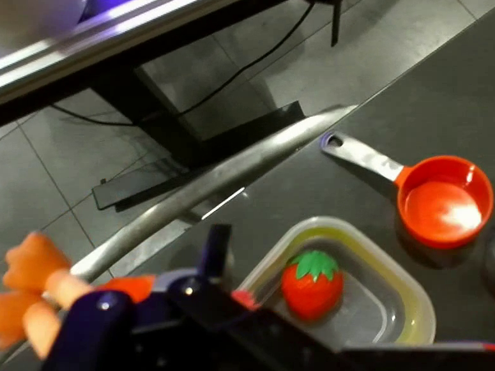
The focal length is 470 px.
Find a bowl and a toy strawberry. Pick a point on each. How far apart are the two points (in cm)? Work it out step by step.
Bowl: pixel (421, 301), depth ≈ 28.5 cm
Toy strawberry: pixel (311, 287), depth ≈ 31.4 cm
Gap across the image ≈ 6.5 cm
Depth gap = 31.4 - 28.5 = 2.9 cm
Straight-line distance = √(gap across the image² + depth gap²) = √(6.5² + 2.9²) = 7.1 cm
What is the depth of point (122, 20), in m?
0.398
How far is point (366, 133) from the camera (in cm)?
37.6
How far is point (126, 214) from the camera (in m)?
1.299
